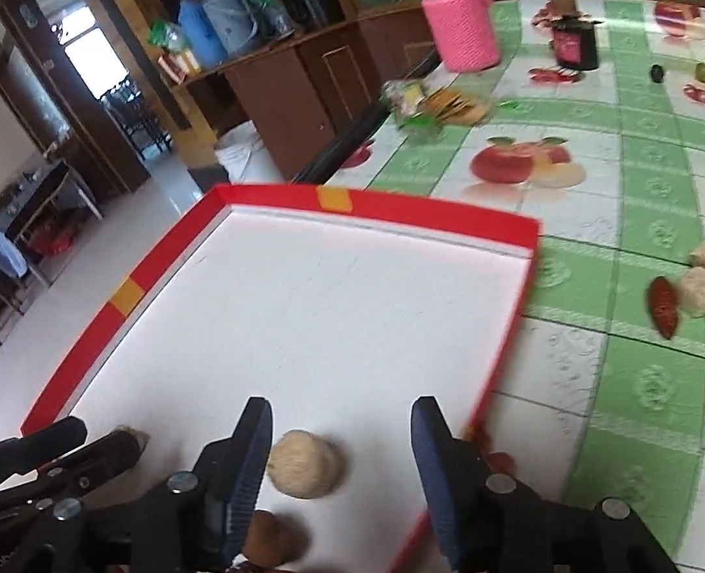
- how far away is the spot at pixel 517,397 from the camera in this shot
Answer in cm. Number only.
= 16.0
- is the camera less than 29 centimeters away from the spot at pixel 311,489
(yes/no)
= Yes.
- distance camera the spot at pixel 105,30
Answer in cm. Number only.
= 154.7
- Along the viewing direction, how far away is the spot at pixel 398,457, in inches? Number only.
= 6.1
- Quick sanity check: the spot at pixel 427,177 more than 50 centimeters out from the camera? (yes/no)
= No.
